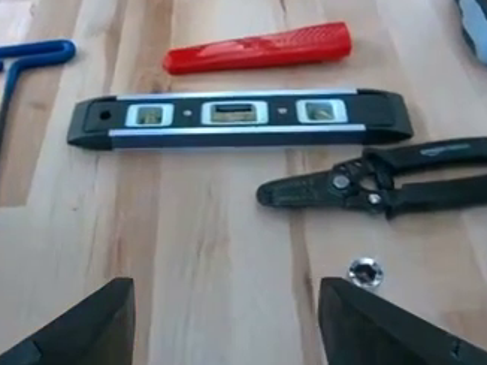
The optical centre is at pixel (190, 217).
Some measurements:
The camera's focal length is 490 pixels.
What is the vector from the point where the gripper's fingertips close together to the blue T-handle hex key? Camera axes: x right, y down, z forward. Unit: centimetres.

(-12.5, -15.6, 29.6)

